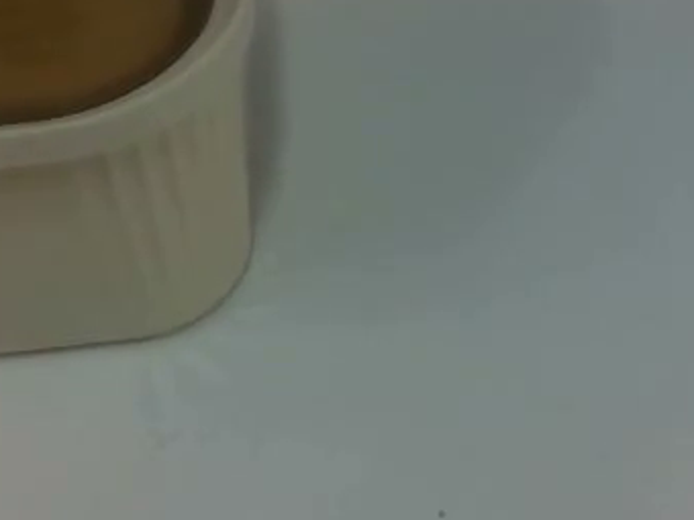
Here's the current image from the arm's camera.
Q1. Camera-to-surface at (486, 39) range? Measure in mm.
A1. 621 millimetres.

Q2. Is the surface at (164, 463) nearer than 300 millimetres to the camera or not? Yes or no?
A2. No.

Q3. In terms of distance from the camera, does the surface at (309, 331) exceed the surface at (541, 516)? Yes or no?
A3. Yes.

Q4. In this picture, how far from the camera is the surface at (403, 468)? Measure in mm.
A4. 457 millimetres.

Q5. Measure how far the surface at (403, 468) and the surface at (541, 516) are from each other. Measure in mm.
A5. 53 millimetres.

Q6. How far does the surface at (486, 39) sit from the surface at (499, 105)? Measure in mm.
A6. 49 millimetres.

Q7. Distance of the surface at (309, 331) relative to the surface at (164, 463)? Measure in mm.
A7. 82 millimetres.

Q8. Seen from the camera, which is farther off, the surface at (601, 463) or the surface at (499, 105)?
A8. The surface at (499, 105).

